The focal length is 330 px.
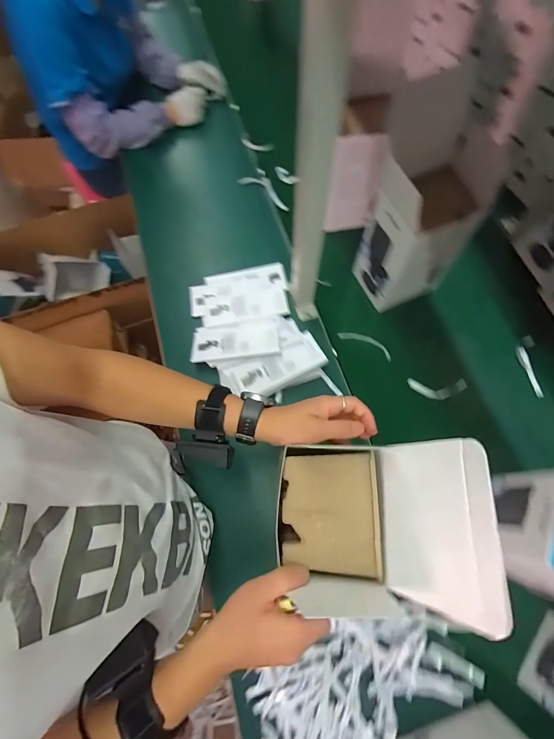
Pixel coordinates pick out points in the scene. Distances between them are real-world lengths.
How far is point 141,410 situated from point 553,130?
981 mm

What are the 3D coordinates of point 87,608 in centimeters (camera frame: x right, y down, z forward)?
(-16.1, 20.3, 28.3)

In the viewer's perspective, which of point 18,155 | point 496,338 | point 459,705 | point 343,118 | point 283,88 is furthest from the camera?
point 18,155

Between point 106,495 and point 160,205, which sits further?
point 160,205

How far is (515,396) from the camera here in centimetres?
108.1

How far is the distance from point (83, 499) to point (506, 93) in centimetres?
111.9

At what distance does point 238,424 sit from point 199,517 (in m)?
0.199

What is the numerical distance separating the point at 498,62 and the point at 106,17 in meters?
0.920

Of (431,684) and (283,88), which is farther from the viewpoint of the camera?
(283,88)

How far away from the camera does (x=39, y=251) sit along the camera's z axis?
3.878ft

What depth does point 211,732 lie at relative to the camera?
41.94 inches

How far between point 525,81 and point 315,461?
93.6 centimetres

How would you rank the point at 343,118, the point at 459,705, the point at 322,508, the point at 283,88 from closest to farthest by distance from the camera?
the point at 322,508
the point at 459,705
the point at 343,118
the point at 283,88

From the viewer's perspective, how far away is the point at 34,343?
318mm

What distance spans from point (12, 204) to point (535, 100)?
219.0cm

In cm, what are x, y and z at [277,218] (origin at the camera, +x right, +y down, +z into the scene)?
(0.2, -40.3, 88.6)

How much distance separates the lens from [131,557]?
13.41 inches

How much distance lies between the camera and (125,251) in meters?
1.125

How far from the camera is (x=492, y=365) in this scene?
43.89 inches

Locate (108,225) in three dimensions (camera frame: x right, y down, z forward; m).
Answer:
(-0.562, -0.480, 1.109)

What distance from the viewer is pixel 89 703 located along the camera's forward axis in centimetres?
31.9

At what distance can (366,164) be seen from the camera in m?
0.664
